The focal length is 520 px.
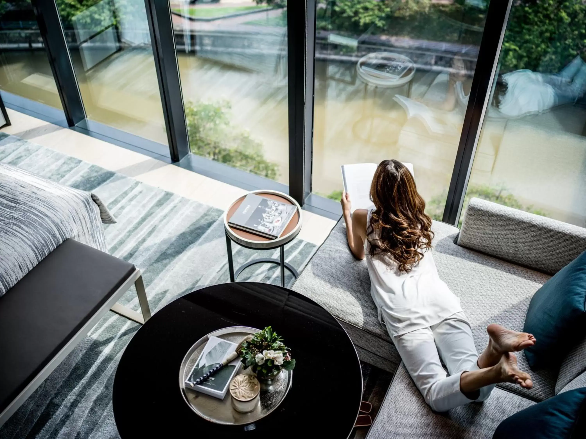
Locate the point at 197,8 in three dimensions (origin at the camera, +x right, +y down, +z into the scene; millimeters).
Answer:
(-602, -1329, 3279)

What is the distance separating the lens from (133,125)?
164 inches

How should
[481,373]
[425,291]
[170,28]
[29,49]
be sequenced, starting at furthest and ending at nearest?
[29,49]
[170,28]
[425,291]
[481,373]

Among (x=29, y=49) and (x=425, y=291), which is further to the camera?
(x=29, y=49)

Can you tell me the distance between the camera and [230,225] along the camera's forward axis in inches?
103

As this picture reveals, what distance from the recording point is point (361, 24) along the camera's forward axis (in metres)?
2.76

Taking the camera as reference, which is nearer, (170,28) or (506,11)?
(506,11)

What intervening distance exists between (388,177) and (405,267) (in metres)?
0.40

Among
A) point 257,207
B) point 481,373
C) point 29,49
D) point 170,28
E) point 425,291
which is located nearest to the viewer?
point 481,373

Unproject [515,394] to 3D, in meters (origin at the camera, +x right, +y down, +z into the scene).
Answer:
(0.87, 0.69, 2.05)

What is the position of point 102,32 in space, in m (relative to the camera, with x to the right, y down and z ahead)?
(-1.39, -1.37, 3.80)

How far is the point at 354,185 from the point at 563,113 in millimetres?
1066

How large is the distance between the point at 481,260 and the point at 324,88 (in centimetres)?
134

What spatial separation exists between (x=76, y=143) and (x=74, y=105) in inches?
14.1

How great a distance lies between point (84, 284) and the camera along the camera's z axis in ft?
7.96

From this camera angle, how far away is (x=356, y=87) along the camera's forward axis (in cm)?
300

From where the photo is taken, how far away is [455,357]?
2070 millimetres

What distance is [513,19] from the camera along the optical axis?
2398 millimetres

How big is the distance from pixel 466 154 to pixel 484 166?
0.13 meters

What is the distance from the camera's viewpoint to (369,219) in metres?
2.41

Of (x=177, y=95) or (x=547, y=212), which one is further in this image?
(x=177, y=95)

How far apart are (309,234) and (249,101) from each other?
0.98 m

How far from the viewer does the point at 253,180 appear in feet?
12.6
